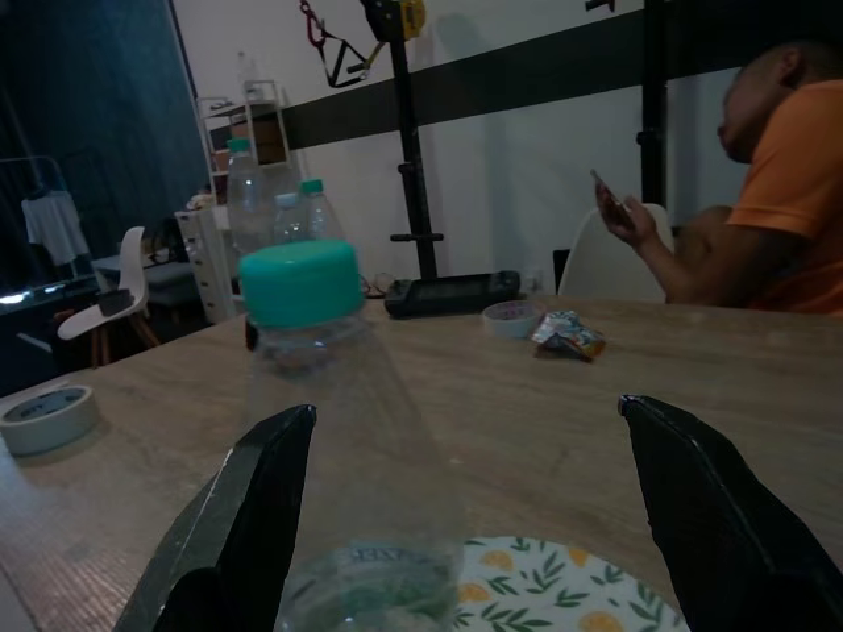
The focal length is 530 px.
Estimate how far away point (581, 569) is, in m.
0.250
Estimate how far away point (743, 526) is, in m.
0.070
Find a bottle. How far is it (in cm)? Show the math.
Position in the image: (250, 213)
Edges: (229, 199), (263, 192)
Size in pixels = sqrt((263 - 229)**2 + (199 - 192)**2) = 35 px
Actual size ~ 4.7 cm
Distance = focal length * actual size / size in pixels = 530 * 4.7 / 35 = 71.2 cm
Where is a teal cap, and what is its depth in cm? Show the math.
Position in the image: (303, 283)
Edges: (242, 294), (357, 274)
Size in pixels = sqrt((357 - 242)**2 + (294 - 274)**2) = 117 px
Actual size ~ 2.8 cm
Distance = focal length * actual size / size in pixels = 530 * 2.8 / 117 = 12.7 cm
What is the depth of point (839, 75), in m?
0.752
